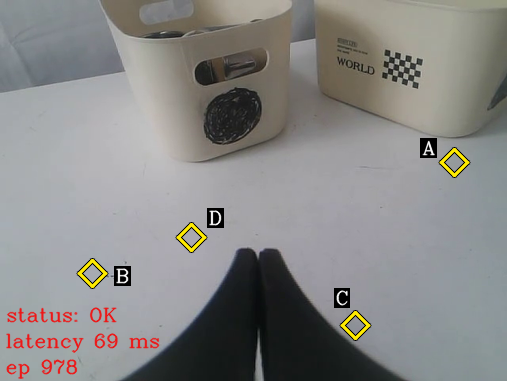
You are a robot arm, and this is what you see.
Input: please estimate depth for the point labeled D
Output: 341 millimetres
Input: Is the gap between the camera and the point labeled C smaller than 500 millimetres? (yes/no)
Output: yes
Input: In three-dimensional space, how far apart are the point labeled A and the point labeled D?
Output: 275 millimetres
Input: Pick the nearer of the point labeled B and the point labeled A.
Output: the point labeled B
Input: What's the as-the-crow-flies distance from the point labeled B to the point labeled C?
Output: 206 millimetres
